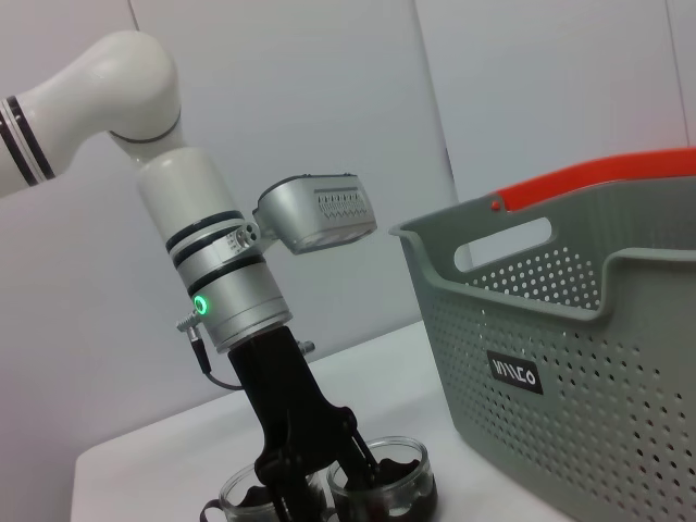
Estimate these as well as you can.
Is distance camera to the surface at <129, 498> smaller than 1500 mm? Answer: Yes
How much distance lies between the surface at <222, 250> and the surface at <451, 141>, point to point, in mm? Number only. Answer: 552
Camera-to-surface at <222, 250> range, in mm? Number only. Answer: 458
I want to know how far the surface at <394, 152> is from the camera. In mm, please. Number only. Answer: 928
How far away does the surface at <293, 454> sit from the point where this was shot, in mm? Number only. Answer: 435
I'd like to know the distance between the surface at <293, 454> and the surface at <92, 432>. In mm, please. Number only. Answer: 509
